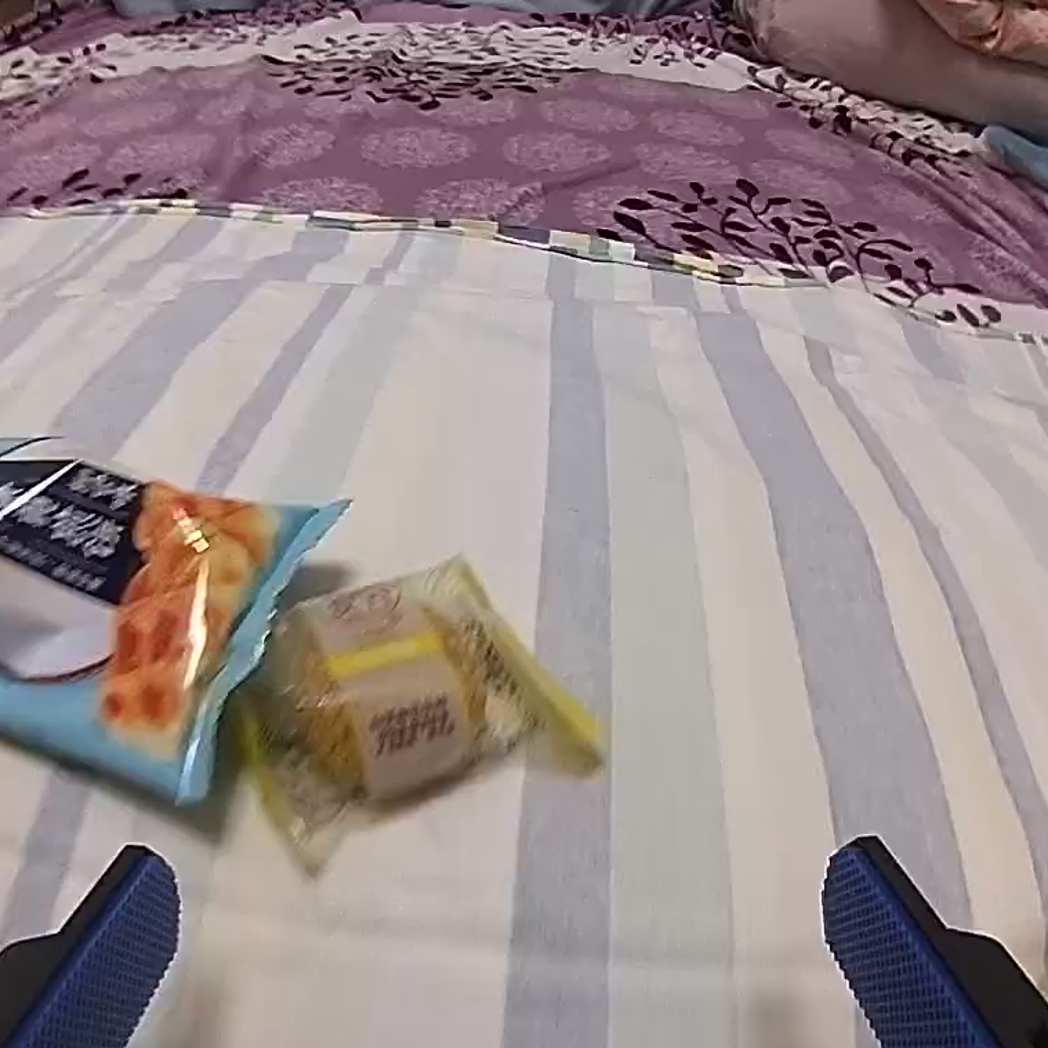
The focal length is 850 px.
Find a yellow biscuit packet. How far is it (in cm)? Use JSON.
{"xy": [384, 689], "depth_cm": 15.2}
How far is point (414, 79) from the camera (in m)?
0.771
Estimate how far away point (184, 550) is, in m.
0.161
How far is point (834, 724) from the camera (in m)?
0.183
